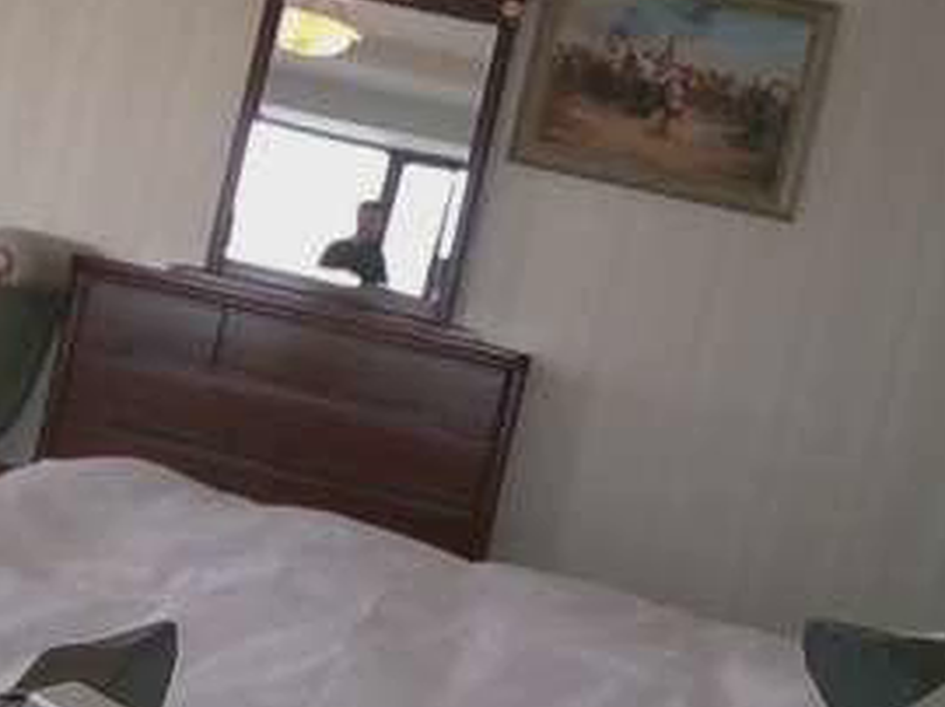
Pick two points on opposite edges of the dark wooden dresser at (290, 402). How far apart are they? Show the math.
Real size ≈ 108.3 cm
Edge pixels: (63, 349), (506, 453)
Apparent size = √((506 − 63)² + (453 − 349)²) = 455 px
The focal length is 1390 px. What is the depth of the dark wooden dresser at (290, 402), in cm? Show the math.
Depth = focal length × real size ÷ apparent size = 1390 × 108.3 ÷ 455 = 330.9 cm
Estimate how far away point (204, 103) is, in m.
3.718
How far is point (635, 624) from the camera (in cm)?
159.6
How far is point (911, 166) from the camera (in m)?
3.607
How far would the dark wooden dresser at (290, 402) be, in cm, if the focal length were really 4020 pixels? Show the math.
Depth = focal length × real size ÷ apparent size = 4020 × 108.3 ÷ 455 = 956.8 cm
